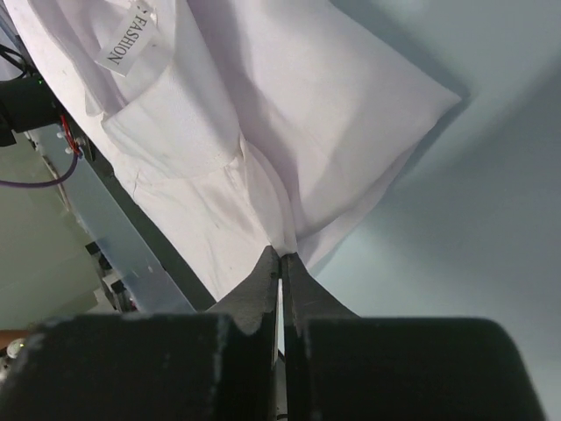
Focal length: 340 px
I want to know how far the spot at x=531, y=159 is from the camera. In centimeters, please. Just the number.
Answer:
9.6
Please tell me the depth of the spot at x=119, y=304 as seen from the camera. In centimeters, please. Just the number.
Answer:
86.3
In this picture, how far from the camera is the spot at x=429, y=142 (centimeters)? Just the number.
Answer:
11.6
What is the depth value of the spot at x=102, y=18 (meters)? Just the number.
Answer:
0.204
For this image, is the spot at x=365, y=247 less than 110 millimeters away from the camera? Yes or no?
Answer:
no
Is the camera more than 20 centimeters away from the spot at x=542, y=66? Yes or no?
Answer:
no
